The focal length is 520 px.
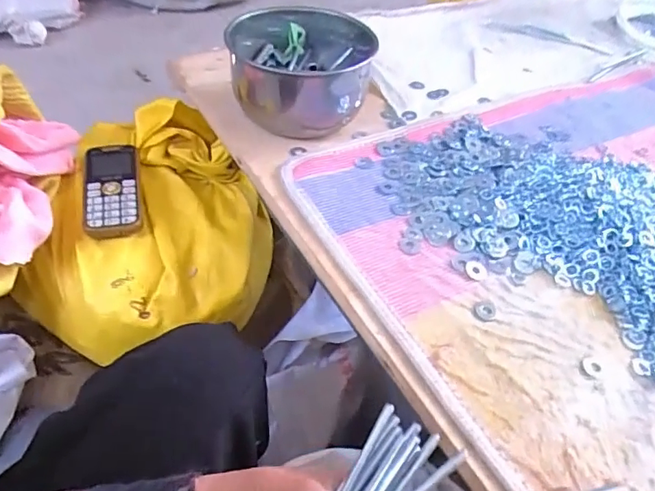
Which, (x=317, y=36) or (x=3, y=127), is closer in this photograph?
(x=3, y=127)

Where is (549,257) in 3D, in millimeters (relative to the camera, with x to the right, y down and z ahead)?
(205, 11, 482)

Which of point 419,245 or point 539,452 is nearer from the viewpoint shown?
point 539,452

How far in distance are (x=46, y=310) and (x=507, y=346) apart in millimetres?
451

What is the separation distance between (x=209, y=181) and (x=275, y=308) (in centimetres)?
17.7

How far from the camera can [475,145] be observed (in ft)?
1.97

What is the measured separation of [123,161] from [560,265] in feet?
1.51

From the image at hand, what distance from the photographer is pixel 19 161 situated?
523 millimetres

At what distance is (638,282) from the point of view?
1.495ft

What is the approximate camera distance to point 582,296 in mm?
463

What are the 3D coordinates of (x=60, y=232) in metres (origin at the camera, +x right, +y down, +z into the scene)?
(-0.274, -0.014, 0.532)

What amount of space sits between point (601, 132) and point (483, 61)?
20.8 centimetres

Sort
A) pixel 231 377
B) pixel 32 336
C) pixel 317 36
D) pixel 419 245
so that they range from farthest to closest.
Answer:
pixel 317 36 > pixel 32 336 > pixel 419 245 > pixel 231 377

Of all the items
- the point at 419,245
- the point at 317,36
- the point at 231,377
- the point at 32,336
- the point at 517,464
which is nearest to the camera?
the point at 517,464

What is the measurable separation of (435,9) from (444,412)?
74.0 cm

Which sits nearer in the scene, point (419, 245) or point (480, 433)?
point (480, 433)

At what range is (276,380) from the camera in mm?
670

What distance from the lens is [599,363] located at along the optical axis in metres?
0.41

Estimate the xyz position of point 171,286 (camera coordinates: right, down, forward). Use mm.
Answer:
(-158, 41, 525)

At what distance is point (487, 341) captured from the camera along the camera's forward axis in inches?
16.28

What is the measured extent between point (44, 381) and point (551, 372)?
1.671ft

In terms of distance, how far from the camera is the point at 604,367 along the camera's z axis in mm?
409

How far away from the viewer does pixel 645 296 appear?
44.8cm
